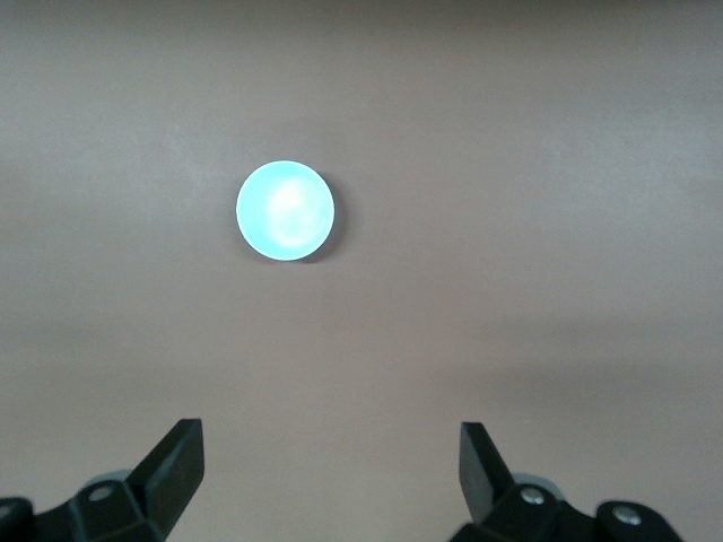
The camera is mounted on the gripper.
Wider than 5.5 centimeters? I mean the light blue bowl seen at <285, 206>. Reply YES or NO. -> YES.
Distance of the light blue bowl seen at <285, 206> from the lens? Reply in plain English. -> In camera coordinates, the light blue bowl seen at <285, 206> has a depth of 56.2 centimeters.
